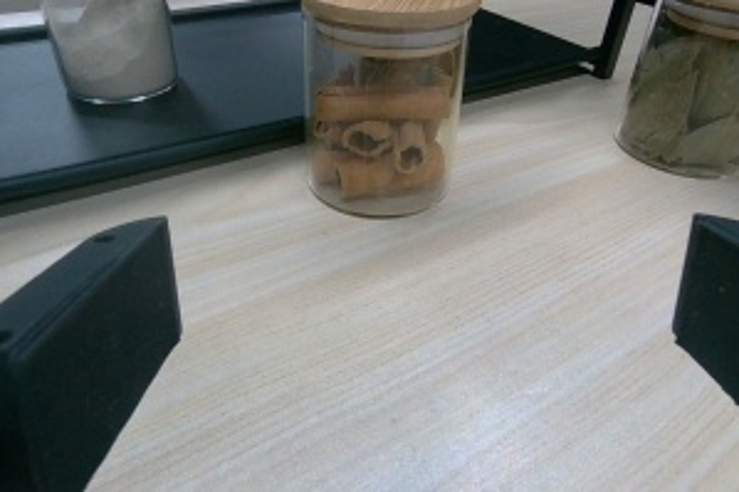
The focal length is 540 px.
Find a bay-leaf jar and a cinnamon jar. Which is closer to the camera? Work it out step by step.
Bay-leaf jar: pixel (722, 67), depth ≈ 23.6 cm
Cinnamon jar: pixel (391, 90), depth ≈ 19.3 cm
Depths: 19.3 < 23.6
Answer: cinnamon jar
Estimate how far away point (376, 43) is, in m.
0.182
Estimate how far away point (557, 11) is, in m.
0.510
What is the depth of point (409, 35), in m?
0.180
